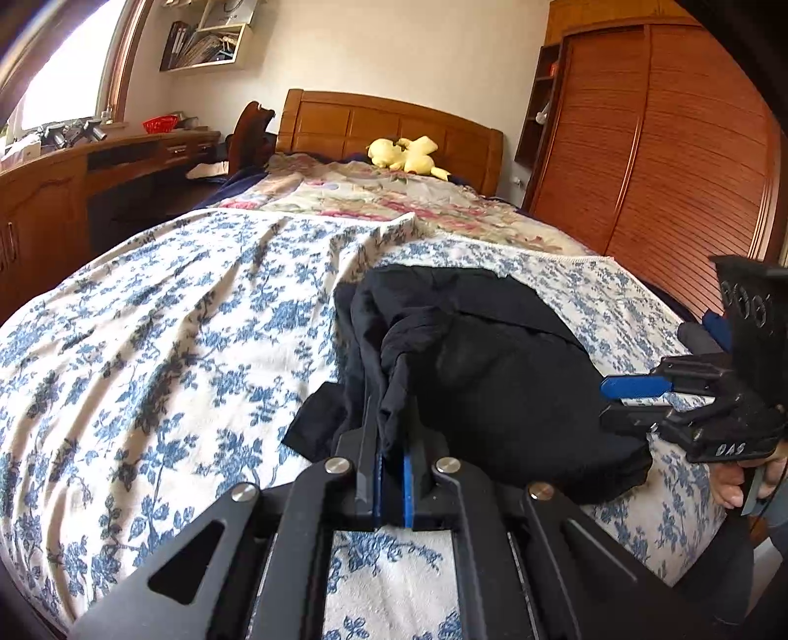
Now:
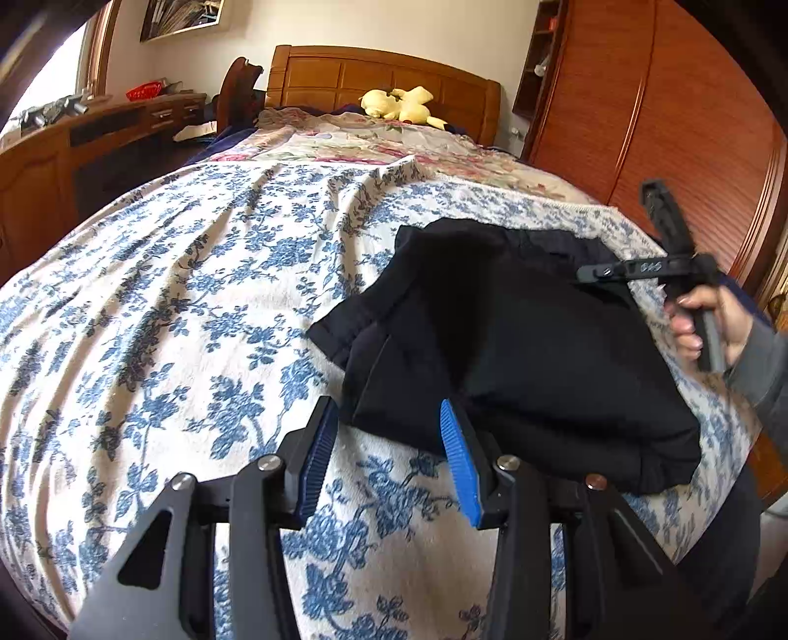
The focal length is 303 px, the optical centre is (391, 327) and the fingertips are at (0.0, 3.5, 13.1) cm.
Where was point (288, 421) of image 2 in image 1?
[282, 473]
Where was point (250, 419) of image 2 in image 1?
[250, 468]
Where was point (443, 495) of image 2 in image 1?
[407, 541]
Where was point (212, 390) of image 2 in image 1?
[218, 441]
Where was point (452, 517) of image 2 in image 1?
[412, 560]
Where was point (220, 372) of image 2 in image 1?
[225, 426]
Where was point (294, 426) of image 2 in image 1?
[286, 478]
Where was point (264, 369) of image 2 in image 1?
[263, 427]
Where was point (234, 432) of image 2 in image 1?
[236, 479]
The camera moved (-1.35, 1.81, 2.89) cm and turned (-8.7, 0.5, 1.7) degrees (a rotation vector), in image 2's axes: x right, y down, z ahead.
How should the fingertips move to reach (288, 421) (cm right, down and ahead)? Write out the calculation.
In image 1: (282, 473)
Lens distortion: too large to triangulate
Depth by eye ≈ 14.8 cm
Right of the camera ≈ -5.5 cm
Down from the camera ≈ 4.9 cm
Offset = (right, down, depth) - fingertips = (-5.5, 4.9, 14.8) - (0.0, 3.5, 13.1) = (-5.5, 1.4, 1.7) cm
Between the fingers? no
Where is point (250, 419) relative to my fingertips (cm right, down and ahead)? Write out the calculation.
In image 1: (250, 468)
Lens distortion: too large to triangulate
Depth by eye ≈ 14.4 cm
Right of the camera ≈ -7.5 cm
Down from the camera ≈ 4.9 cm
Offset = (right, down, depth) - fingertips = (-7.5, 4.9, 14.4) - (0.0, 3.5, 13.1) = (-7.5, 1.4, 1.3) cm
Between the fingers? no
